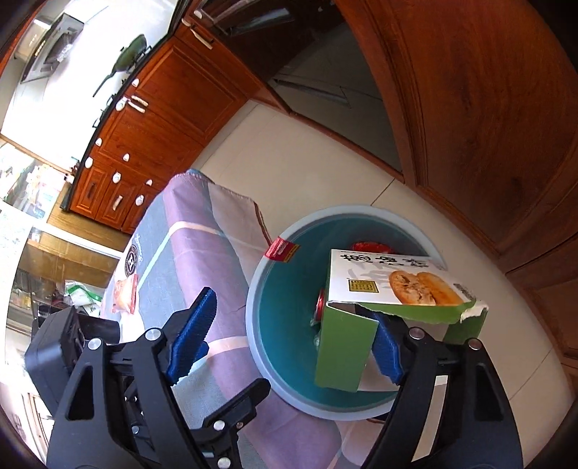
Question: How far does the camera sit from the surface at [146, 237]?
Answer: Roughly 39.5 centimeters.

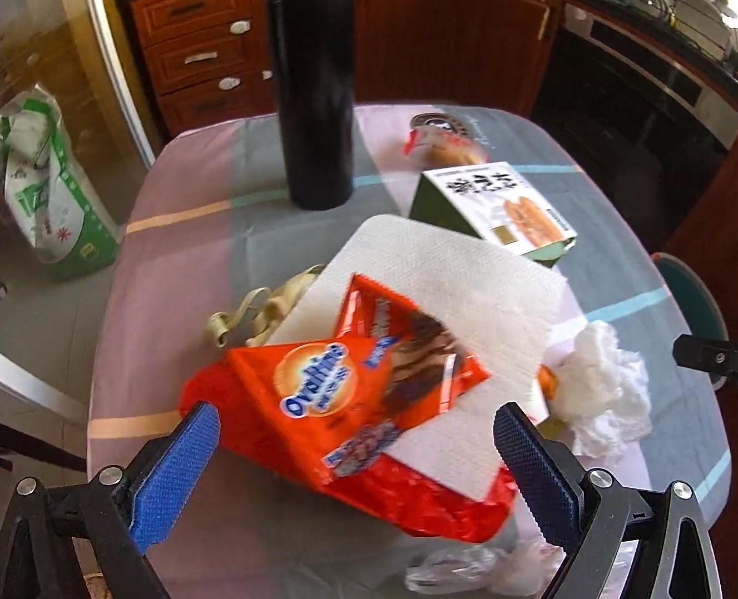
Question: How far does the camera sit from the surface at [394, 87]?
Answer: Roughly 122.8 centimeters.

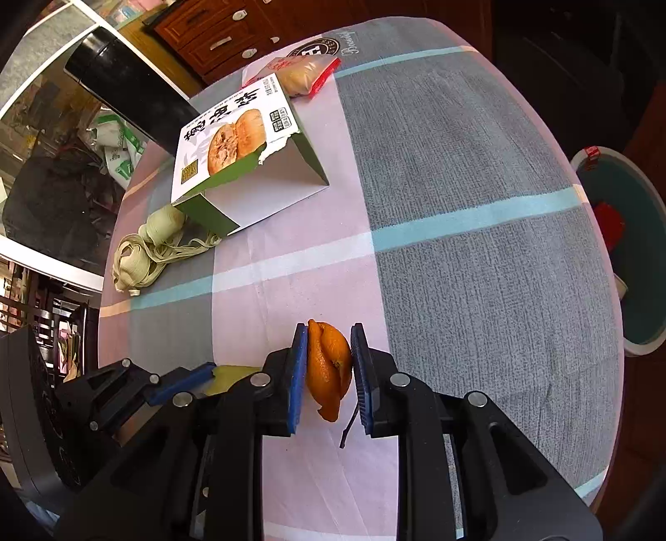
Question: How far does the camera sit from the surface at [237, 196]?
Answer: Roughly 15.5 centimeters.

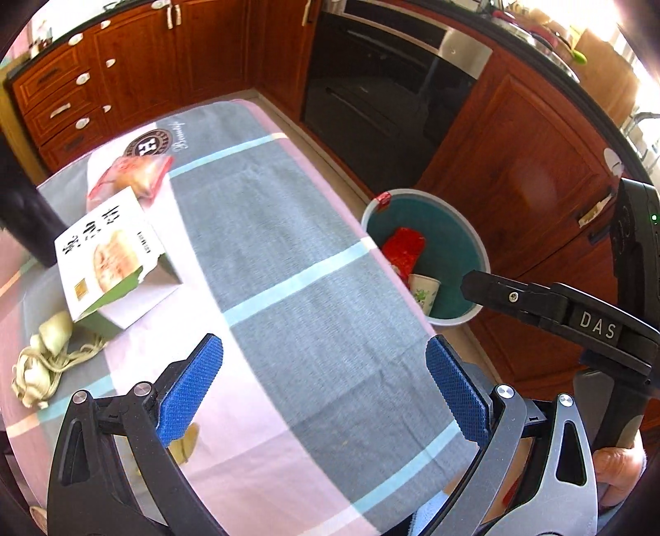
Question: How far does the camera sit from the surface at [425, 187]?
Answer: Roughly 61.5 centimeters.

